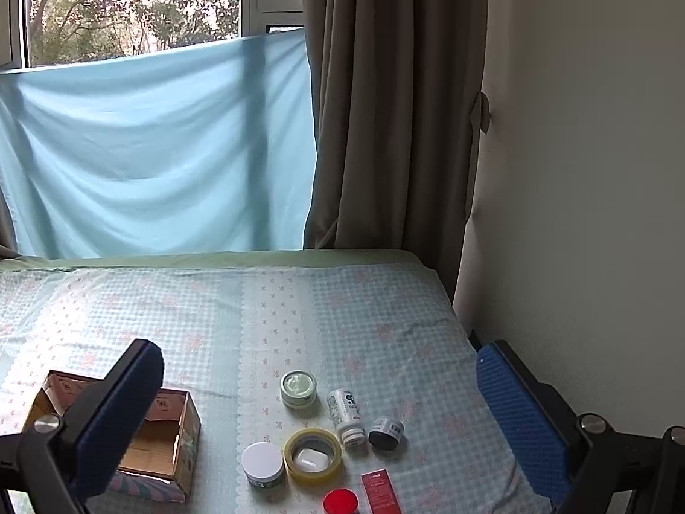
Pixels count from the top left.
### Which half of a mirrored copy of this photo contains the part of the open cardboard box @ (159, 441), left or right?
Right.

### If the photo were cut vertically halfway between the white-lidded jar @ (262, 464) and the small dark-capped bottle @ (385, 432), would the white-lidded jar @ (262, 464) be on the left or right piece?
Left.

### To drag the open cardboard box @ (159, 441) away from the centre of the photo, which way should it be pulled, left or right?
Left.

